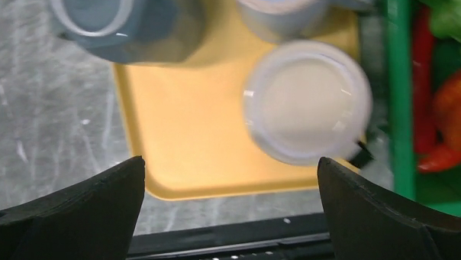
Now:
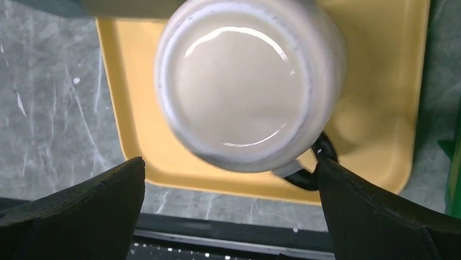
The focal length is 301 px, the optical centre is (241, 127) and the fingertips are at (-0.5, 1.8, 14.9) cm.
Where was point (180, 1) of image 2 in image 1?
[185, 47]
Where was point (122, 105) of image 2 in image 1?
[135, 135]
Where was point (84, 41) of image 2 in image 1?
[94, 87]
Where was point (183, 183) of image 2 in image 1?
[192, 194]
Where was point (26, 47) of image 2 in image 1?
[32, 98]
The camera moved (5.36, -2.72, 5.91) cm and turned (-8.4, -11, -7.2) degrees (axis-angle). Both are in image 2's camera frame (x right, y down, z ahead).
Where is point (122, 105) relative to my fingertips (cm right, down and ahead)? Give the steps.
In image 1: (135, 135)
Lens distortion: small
With the camera's turn undone = (135, 135) rotated by (8.4, 11, 7.2) degrees = (198, 82)
Shift in x = 198 − 122 = 76 px
Pixels from centre = 198 − 241 = -43 px
Depth = (focal length × move right − pixels from centre × move ahead) / shift = (301 × 5.36 − (-43) × 5.91) / 76 = (1613.36 − (-254.13)) / 76 = 1867.49 / 76 = 24.6 cm
Right of the camera = (x − centre x) × depth / focal length = (122 − 241) × 24.6 / 301 = -9.7 cm
Down from the camera = (y − centre y) × depth / focal length = (105 − 127) × 24.6 / 301 = -1.8 cm
From the fingertips = (right, down, depth) − fingertips = (-9.7, -1.8, 24.6) − (-0.5, 1.8, 14.9) = (-9.2, -3.6, 9.7) cm
If I closed now, would that point be between the fingertips? no
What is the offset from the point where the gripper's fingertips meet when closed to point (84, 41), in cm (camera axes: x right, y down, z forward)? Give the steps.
In image 1: (94, 87)
Lens distortion: small
With the camera's turn undone = (94, 87) rotated by (8.4, 11, 7.2) degrees = (165, 31)
Shift in x = 165 − 84 = 81 px
Pixels from centre = 165 − 241 = -76 px
Depth = (focal length × move right − pixels from centre × move ahead) / shift = (301 × 5.36 − (-76) × 5.91) / 81 = (1613.36 − (-449.16)) / 81 = 2062.52 / 81 = 25.5 cm
Right of the camera ≈ -13.5 cm
Down from the camera ≈ -7.3 cm
From the fingertips = (right, down, depth) − fingertips = (-13.5, -7.3, 25.5) − (-0.5, 1.8, 14.9) = (-13.0, -9.1, 10.6) cm
If I closed now, would that point be between the fingertips? no
